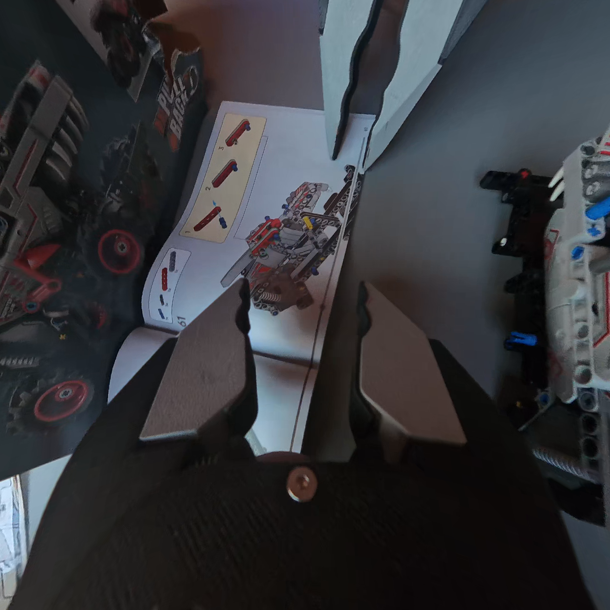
Operator: 0.2 m — is the spot at (125, 300) closer than that to the camera? Return a boolean.
Robot: True
Operator: By how much does the camera's distance to the spot at (593, 9) exceed its distance to the spot at (58, 239)? (Unit: meters)
Robot: 0.071 m
Operator: Taking depth into account, what's the distance between the spot at (187, 345) and the spot at (1, 21)? (Unit: meters)
Robot: 0.133 m
Operator: the spot at (573, 217) further than 0.05 m from cam
Return a boolean.
Robot: True
Operator: Which is the more distant of the spot at (187, 345) and the spot at (124, 358)?
Robot: The spot at (124, 358)
Operator: What's the depth to the spot at (1, 21)? (Unit: meters)
Robot: 0.091 m
